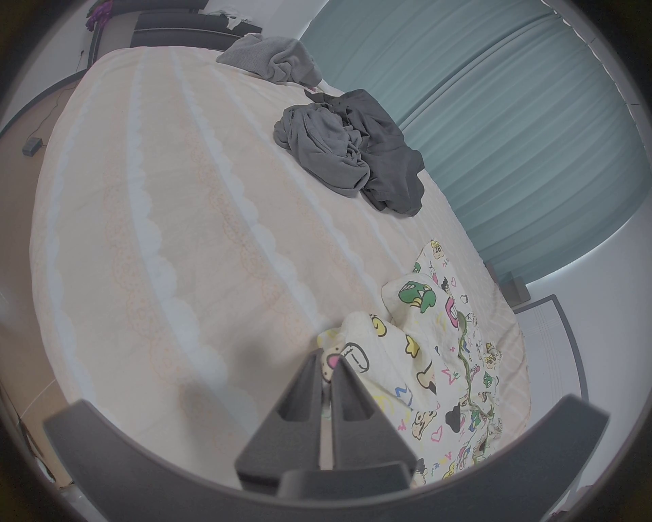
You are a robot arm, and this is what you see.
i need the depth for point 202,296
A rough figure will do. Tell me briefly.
Close to 9 cm.
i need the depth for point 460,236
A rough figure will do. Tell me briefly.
Close to 71 cm.
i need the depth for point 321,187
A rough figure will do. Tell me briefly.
Close to 21 cm.
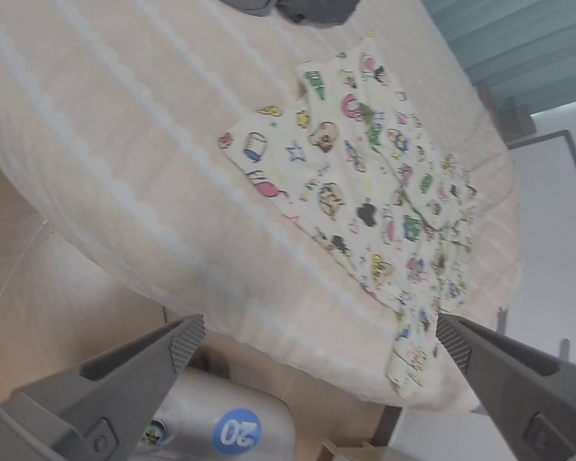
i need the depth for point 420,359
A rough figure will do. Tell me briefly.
Close to 41 cm.
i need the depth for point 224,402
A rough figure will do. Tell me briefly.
Close to 39 cm.
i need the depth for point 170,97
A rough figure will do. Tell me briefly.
Close to 22 cm.
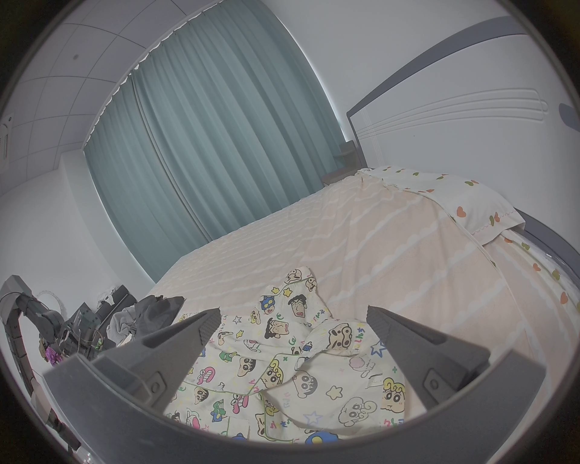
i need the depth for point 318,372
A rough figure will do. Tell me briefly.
Close to 18 cm.
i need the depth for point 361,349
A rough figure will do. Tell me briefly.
Close to 19 cm.
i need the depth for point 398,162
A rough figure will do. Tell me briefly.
Close to 64 cm.
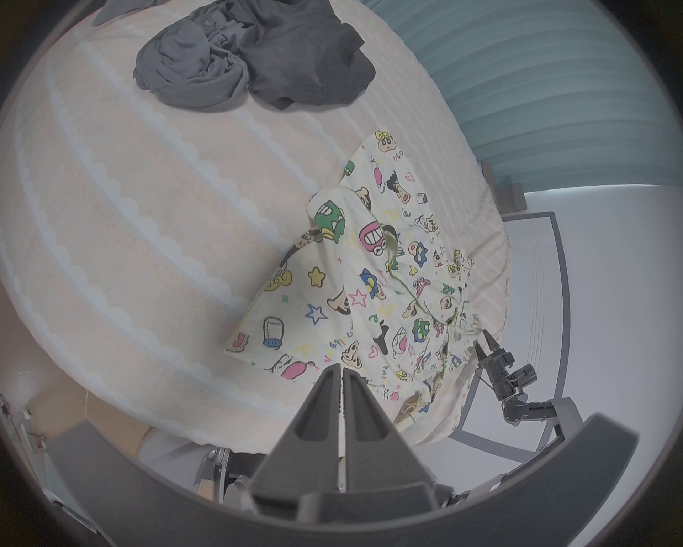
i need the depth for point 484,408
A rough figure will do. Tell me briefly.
Close to 61 cm.
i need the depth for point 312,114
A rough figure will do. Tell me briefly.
Close to 21 cm.
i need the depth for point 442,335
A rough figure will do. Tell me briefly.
Close to 38 cm.
